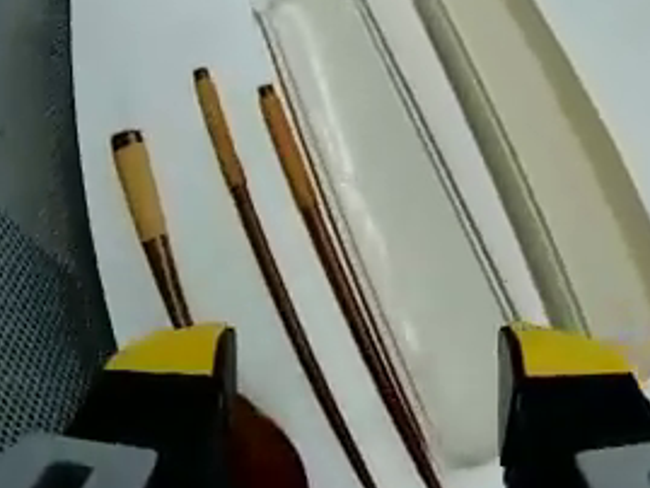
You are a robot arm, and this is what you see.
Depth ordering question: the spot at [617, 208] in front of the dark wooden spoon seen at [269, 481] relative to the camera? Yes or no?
no
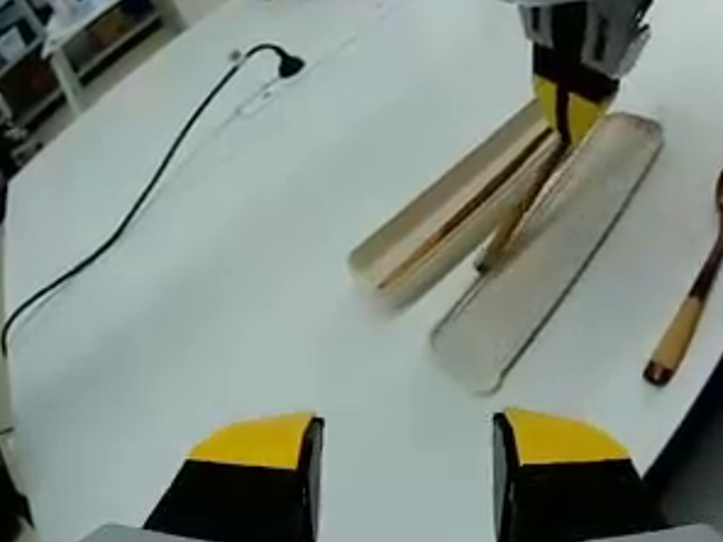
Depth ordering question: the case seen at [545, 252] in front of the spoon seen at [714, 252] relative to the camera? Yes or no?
no
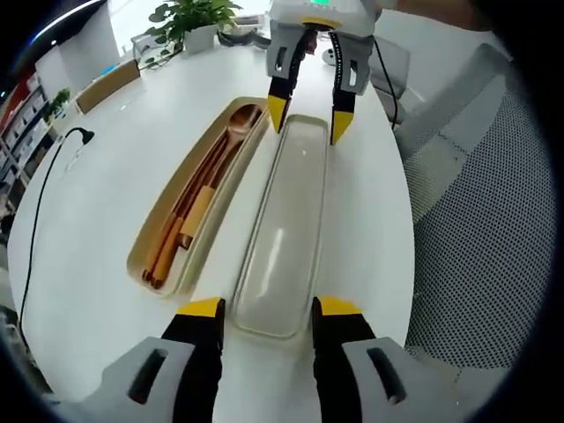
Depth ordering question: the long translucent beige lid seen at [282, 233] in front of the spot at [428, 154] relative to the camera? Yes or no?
yes
